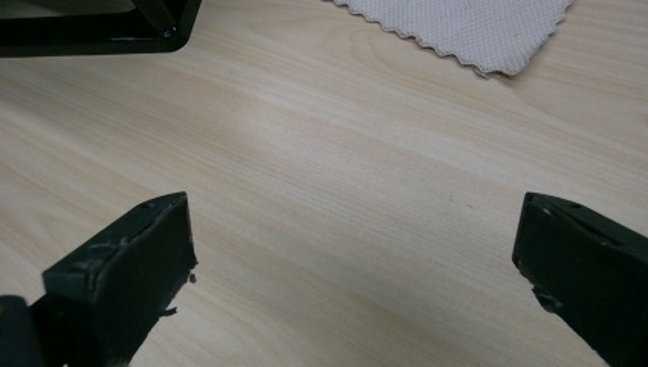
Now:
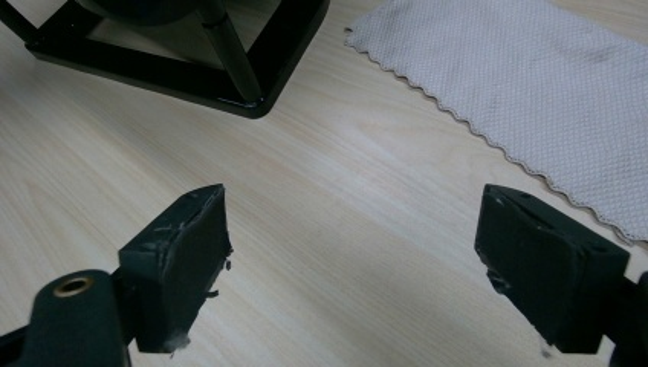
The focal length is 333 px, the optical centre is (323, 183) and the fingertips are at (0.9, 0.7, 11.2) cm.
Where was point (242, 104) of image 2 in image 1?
[153, 38]
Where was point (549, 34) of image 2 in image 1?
out of view
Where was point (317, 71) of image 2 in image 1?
out of view
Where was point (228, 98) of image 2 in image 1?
[134, 36]
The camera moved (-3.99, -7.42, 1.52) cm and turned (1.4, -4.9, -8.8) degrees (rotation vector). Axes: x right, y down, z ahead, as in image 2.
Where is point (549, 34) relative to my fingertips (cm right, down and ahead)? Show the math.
Same point in image 1: out of view, so can't triangulate
Depth by eye ≈ 24.2 cm
Right of the camera ≈ 16.6 cm
Down from the camera ≈ -10.9 cm
From the fingertips = (right, down, depth) - fingertips = (16.6, -10.9, 24.2) - (0.9, 0.7, 11.2) = (15.7, -11.6, 13.0) cm
Would closing now pinch that exact spot? no
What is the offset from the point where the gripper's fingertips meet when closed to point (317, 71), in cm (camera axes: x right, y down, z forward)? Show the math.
Same point in image 1: out of view, so can't triangulate
Depth by eye ≈ 25.9 cm
Right of the camera = (x - centre x) × depth / focal length = (317 - 323) × 25.9 / 333 = -0.5 cm
Down from the camera = (y - centre y) × depth / focal length = (71 - 183) × 25.9 / 333 = -8.7 cm
From the fingertips = (right, down, depth) - fingertips = (-0.5, -8.7, 25.9) - (0.9, 0.7, 11.2) = (-1.4, -9.4, 14.7) cm
Would closing now pinch that exact spot? no
